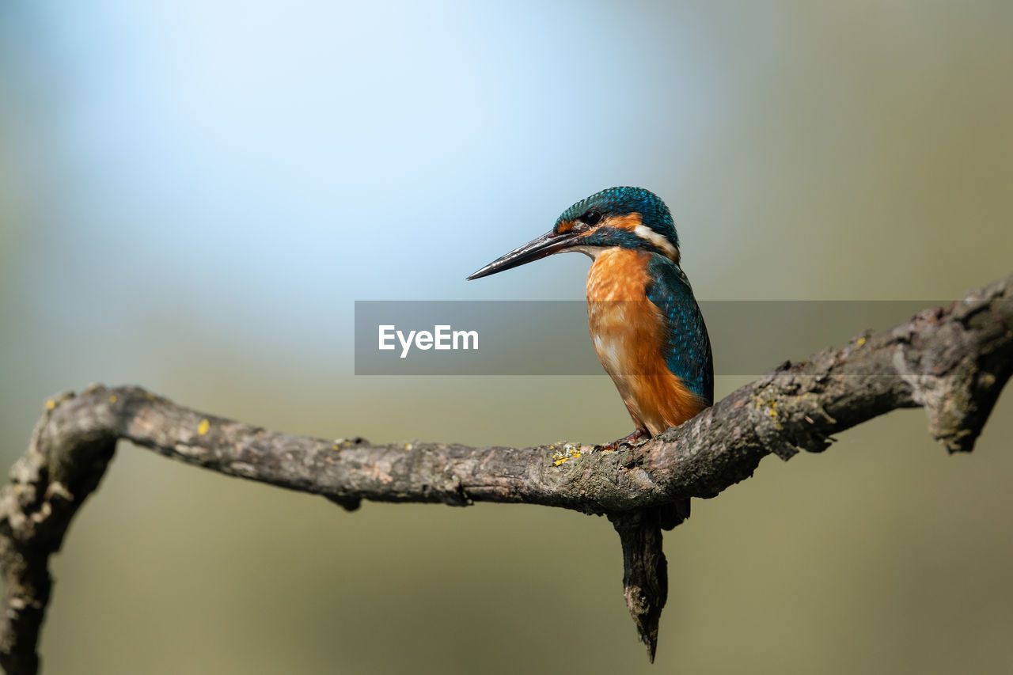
Prompt: Can you tell how far the kingfisher is from the camera (millimeters)?
Response: roughly 353mm

Prompt: Estimate the distance that separates the kingfisher at column 635, row 309 and the spot at pixel column 654, row 335. Answer in millimeters.
Response: roughly 10mm

Prompt: Note to self: check how much farther the spot at pixel column 69, row 437 is from the camera than the spot at pixel column 959, row 392. Answer in millimeters.
Response: roughly 94mm

Prompt: Roughly how far is the spot at pixel column 959, row 392 from the spot at pixel column 81, row 414 in the actual scene (millimeters)?
Response: roughly 222mm

Prompt: camera to the spot at pixel column 654, row 335 distance pls
Answer in millimeters.
Response: roughly 350mm

Prompt: what depth is the spot at pixel column 81, row 414 at
Answer in millimeters.
Response: roughly 294mm

